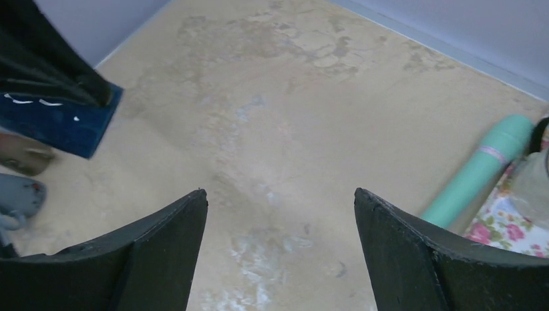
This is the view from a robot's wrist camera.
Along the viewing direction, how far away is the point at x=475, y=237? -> Depth: 13.7 inches.
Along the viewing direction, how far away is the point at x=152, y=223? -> Depth: 3.8 inches.
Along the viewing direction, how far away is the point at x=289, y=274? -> Depth: 14.9 inches.
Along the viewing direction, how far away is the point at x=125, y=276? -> Depth: 2.9 inches.
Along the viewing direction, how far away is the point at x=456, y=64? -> Depth: 17.6 inches.
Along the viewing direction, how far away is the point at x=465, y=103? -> Depth: 16.5 inches.
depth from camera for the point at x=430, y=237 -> 3.2 inches.
